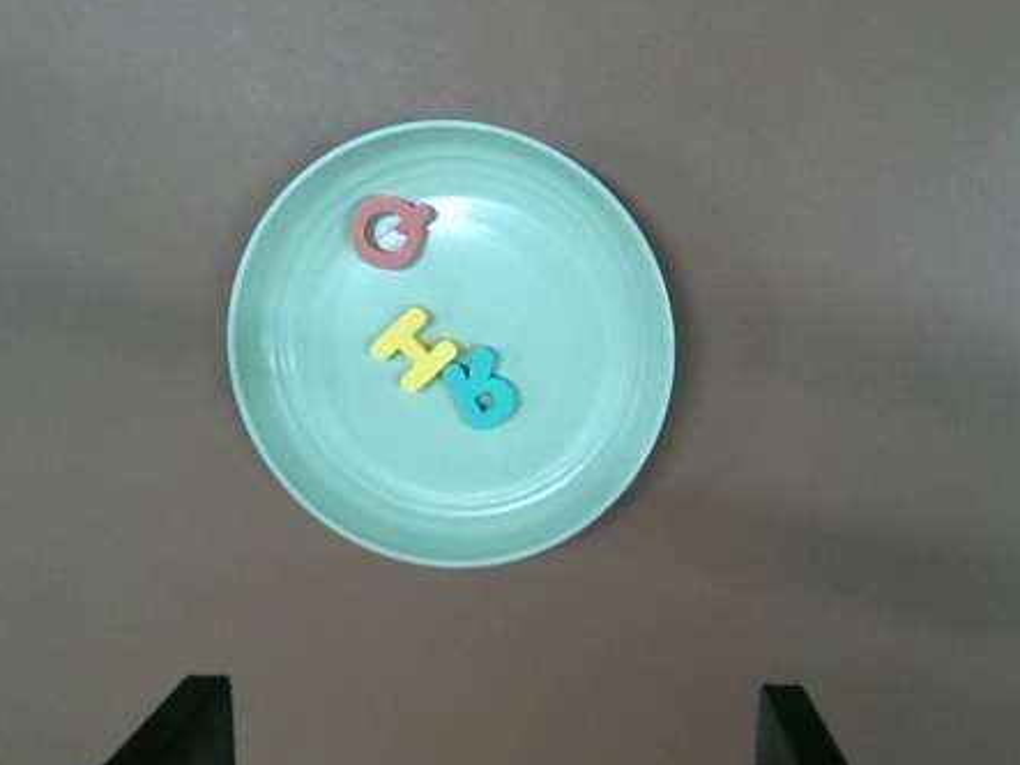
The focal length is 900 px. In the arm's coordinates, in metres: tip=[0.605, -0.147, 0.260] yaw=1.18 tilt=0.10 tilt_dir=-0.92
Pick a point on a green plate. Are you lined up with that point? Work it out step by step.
Green plate: at (537, 270)
Going straight down, the gripper lands at: (559, 427)
Offset right in the picture ≈ -0.009 m
Offset up in the picture ≈ 0.072 m
Picture right, in the arm's axes = (cos(yaw), sin(yaw)) = (cos(1.18), sin(1.18)) = (0.381, 0.925)
Picture up, in the arm's axes = (-sin(yaw), cos(yaw)) = (-0.925, 0.381)
Move = offset right · picture right + offset up · picture up = -0.009 · (0.381, 0.925) + 0.072 · (-0.925, 0.381) = (-0.070, 0.019) m
New position = tip + move = (0.605, -0.147) + (-0.070, 0.019) = (0.535, -0.128) m
Distance to move = √((-0.070)² + 0.019²) = 0.073 m
Lined up (within 0.02 m)? 0.073 ≥ 0.02, so no
